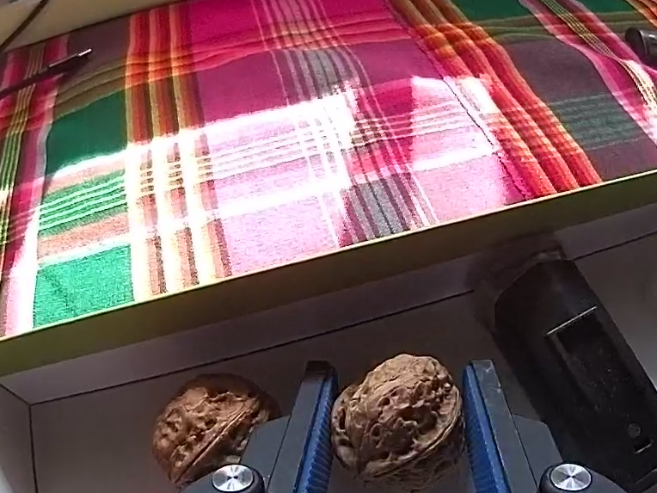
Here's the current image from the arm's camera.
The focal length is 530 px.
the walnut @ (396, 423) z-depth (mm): 98
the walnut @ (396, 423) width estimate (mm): 29
